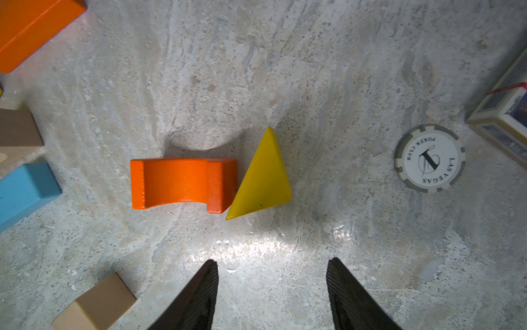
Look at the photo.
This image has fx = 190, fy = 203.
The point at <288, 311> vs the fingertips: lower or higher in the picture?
Lower

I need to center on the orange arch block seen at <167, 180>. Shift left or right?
Left

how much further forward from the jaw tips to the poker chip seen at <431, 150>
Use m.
~0.049 meters

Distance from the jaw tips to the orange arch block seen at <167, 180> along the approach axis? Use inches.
~1.5 inches

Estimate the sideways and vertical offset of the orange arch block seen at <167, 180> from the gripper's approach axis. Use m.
Left by 0.063 meters and up by 0.027 meters

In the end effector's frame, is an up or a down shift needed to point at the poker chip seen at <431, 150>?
Up

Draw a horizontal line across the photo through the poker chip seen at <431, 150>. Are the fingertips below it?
Yes

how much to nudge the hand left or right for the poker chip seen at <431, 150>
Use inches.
Right by 4.2 inches

